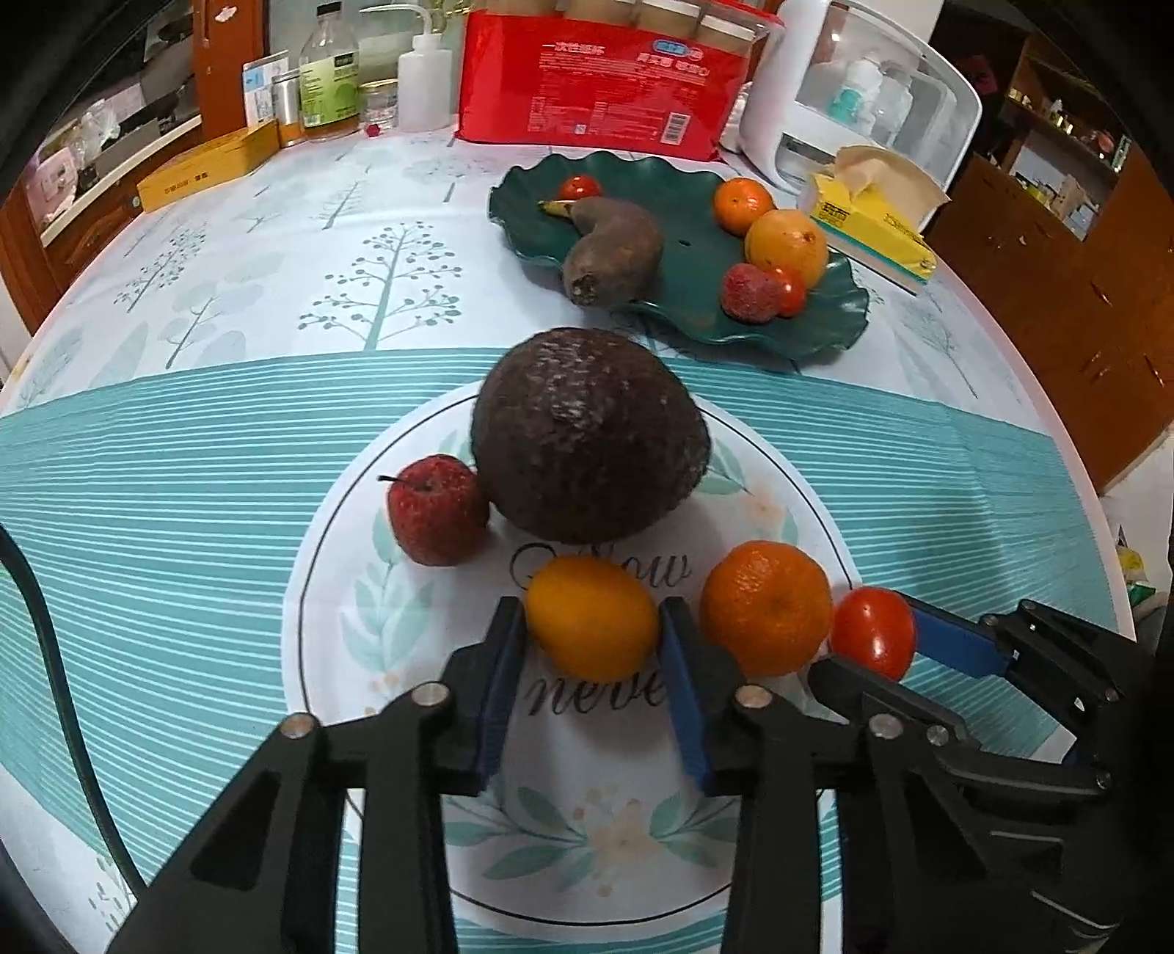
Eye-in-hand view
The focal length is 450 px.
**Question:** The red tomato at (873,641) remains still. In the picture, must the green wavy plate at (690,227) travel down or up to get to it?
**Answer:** Down.

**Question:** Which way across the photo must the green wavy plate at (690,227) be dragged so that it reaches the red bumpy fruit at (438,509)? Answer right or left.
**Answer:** Left.

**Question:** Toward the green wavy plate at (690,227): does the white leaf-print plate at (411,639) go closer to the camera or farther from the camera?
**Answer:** Farther.

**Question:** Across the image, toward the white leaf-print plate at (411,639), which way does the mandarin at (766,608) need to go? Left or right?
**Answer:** Left.

